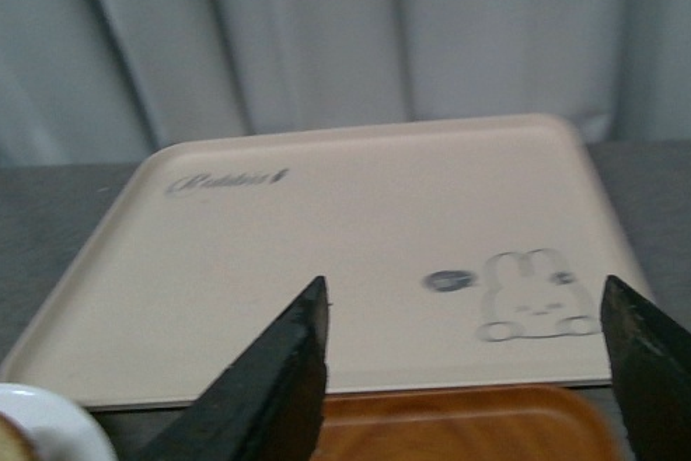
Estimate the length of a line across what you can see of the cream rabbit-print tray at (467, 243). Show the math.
Physical size ~ 39.3 cm
Edges: (65, 275), (625, 245)
Size in pixels = sqrt((625 - 65)**2 + (275 - 245)**2) = 561 px
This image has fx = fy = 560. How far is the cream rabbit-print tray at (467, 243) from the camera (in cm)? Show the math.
Distance = focal length * physical size / size in pixels = 560 * 39.3 / 561 = 39.2 cm
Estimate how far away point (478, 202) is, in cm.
43.3
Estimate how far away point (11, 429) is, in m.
0.227
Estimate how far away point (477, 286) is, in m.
0.362
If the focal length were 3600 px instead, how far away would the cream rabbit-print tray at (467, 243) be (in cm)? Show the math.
Distance = focal length * physical size / size in pixels = 3600 * 39.3 / 561 = 252.2 cm
